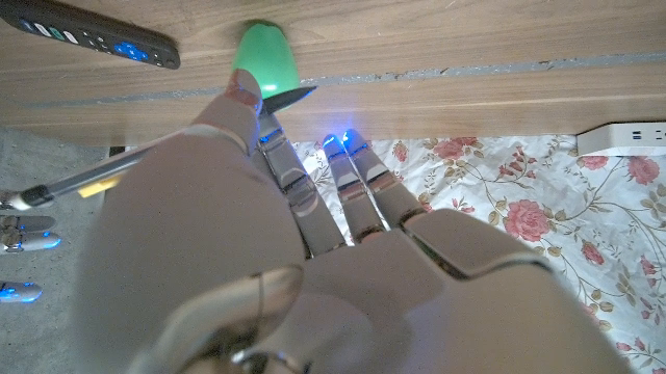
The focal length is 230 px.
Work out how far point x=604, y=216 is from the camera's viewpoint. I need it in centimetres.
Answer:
around 46.9 cm
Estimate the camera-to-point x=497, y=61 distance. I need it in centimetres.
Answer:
around 27.8 cm
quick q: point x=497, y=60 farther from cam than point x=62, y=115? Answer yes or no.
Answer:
no
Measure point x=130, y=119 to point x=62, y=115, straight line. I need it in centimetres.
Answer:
around 13.5 cm
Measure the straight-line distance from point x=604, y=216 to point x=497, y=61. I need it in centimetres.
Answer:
around 44.1 cm
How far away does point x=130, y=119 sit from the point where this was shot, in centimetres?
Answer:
around 49.5 cm
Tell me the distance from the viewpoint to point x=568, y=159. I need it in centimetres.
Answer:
around 50.2 cm
